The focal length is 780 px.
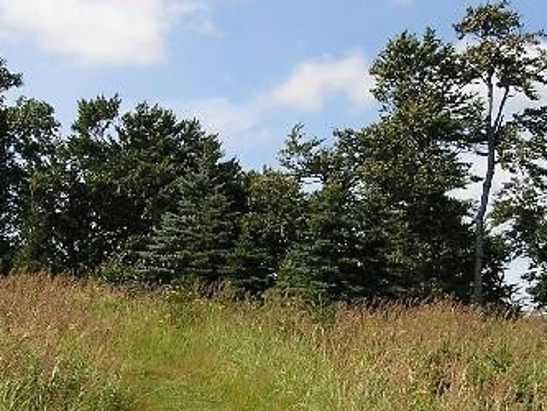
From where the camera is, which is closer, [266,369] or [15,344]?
[15,344]

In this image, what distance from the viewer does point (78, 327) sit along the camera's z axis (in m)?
10.6

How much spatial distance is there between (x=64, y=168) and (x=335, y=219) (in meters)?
25.5

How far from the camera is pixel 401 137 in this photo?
3378cm

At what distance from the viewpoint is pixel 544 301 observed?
35972 millimetres

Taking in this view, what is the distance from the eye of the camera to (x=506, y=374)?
7.67 m

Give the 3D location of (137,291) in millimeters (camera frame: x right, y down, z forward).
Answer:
(-3146, 2010, 18008)

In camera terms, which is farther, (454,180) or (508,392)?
(454,180)

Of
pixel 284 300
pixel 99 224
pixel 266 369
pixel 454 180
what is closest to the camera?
pixel 266 369

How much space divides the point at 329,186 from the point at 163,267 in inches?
289

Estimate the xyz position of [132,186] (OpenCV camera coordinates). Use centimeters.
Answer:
(-758, -98, 4217)

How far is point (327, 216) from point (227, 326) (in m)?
7.52

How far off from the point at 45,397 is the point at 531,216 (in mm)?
30008

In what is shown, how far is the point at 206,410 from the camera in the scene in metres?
9.41

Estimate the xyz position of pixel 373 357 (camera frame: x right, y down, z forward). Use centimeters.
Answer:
(127, 192, 969)

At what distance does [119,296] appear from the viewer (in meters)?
16.6

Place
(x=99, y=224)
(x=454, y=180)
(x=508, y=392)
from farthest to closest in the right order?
(x=99, y=224)
(x=454, y=180)
(x=508, y=392)

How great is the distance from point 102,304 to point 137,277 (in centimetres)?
1258

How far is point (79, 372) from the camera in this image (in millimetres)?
8254

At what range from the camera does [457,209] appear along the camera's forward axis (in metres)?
34.7

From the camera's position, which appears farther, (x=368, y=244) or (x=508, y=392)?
(x=368, y=244)

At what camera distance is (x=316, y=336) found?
11810 millimetres

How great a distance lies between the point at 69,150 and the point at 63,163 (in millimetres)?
1049
